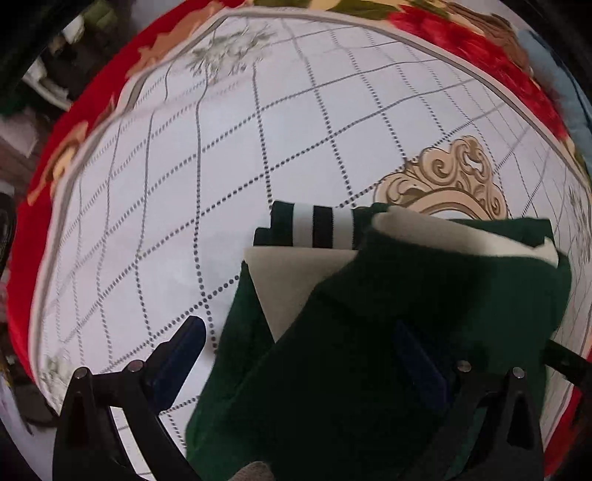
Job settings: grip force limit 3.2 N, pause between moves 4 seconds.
Q1. So is the white quilted bed cover at 185,167 further from the camera than 66 millimeters, would you say?
A1. Yes

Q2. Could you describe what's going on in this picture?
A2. A dark green garment with beige and striped parts lies bunched up on a pale quilted cloth that has dotted lines and an ornate scroll design. The cloth has a red patterned border along its edge. Black gripper fingers reach in from the bottom of the view.

Q3. In this picture, how far from the camera is pixel 463,197 in millimetres?
A3. 144 millimeters

Q4. Between the white quilted bed cover at 185,167 and the point at 444,181, what's the distance in millimetres?
A4. 203 millimeters

Q5. Quick one: depth of pixel 212,278 in millimetres?
A5. 138 millimeters

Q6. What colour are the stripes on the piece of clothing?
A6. Black and white

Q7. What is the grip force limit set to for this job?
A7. The grip force limit is set to 3.2 N.

